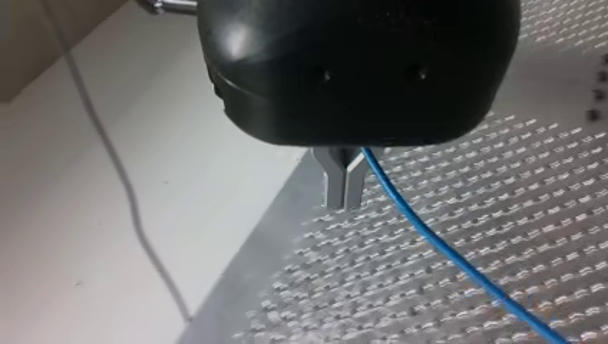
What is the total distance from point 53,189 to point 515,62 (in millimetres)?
573

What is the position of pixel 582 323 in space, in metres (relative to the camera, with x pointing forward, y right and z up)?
(0.309, 0.194, -0.098)

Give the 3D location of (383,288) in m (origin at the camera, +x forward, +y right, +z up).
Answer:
(0.361, 0.062, -0.086)

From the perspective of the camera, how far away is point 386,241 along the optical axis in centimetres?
38.8

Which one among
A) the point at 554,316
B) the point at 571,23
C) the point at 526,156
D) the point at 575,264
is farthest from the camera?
the point at 571,23

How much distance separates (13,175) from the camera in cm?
58.6

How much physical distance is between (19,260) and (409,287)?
1.381 ft

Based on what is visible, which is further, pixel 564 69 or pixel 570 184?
pixel 564 69

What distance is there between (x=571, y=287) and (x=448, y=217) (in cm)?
10.7

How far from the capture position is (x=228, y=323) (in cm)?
37.3

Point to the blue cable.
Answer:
(446,248)

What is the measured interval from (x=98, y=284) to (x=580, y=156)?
1.557ft

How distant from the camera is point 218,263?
0.42 m

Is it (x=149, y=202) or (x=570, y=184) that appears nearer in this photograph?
(x=570, y=184)

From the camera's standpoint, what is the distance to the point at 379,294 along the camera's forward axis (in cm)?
35.8

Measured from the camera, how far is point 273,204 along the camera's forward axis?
0.45 metres

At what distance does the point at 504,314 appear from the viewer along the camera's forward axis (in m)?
0.33

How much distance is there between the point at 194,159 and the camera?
519 mm
